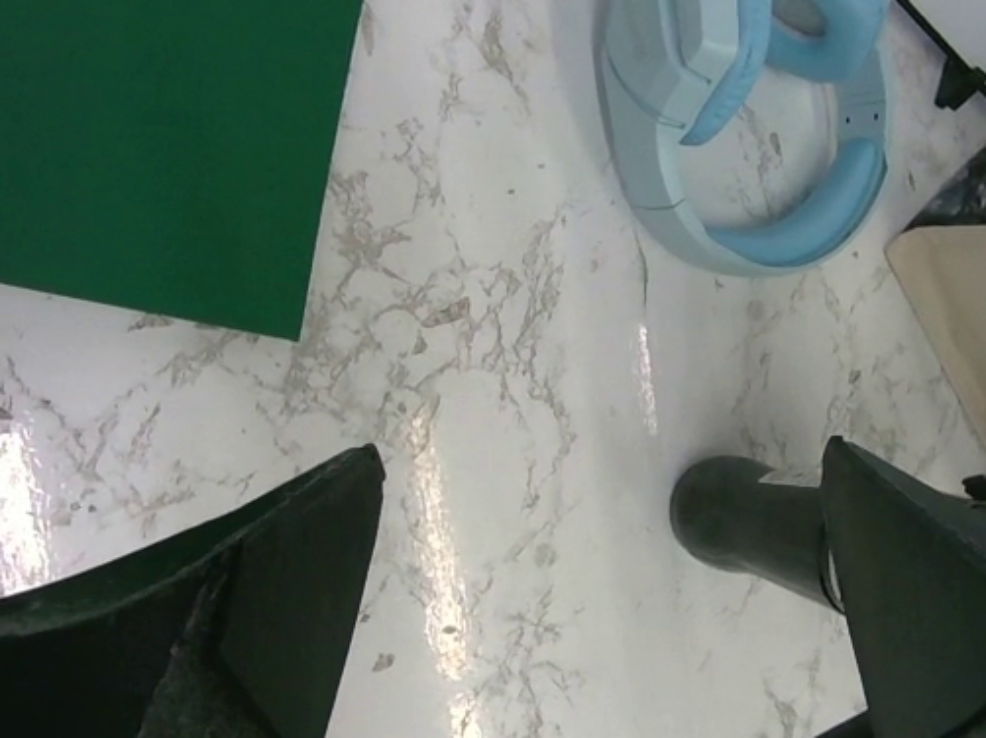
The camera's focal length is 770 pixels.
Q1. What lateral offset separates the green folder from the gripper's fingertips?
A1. left 0.171m

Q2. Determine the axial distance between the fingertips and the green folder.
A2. 0.206m

